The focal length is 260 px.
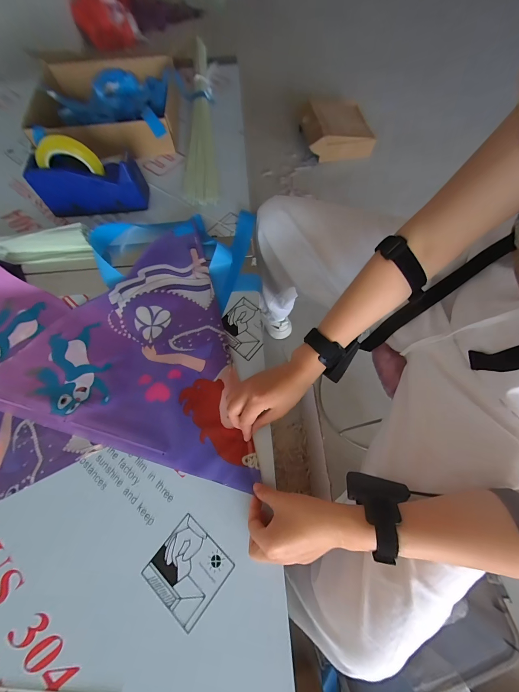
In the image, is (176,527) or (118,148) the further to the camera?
(118,148)

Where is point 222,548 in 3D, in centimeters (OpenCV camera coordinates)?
(-5.1, 27.8, 36.2)

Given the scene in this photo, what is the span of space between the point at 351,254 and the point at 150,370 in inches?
15.71

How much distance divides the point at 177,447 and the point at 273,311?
0.512 meters

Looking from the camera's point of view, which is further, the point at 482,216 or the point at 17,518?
the point at 17,518

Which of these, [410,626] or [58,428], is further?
[58,428]

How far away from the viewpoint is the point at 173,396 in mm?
428

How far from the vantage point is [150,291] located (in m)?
0.498

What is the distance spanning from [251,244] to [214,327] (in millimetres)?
208

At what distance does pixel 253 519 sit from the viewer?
13.60 inches

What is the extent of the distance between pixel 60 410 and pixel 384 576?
0.507 metres

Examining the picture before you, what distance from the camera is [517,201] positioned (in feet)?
0.731

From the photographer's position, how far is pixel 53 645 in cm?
32.6

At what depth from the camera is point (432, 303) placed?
1.294ft

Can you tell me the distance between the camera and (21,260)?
55.0 centimetres

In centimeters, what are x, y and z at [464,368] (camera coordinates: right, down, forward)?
(28.8, 3.2, 37.1)

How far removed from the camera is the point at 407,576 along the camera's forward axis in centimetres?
29.8

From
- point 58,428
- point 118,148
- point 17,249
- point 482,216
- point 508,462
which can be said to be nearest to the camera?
point 482,216

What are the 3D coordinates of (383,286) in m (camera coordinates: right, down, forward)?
(0.155, -0.074, 0.329)

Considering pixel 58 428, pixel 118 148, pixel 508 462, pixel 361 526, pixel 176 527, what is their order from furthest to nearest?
1. pixel 118 148
2. pixel 58 428
3. pixel 176 527
4. pixel 508 462
5. pixel 361 526

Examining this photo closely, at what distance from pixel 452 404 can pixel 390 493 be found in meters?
0.155

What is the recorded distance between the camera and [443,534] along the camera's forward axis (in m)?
0.264

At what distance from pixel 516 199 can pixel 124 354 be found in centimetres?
53.4
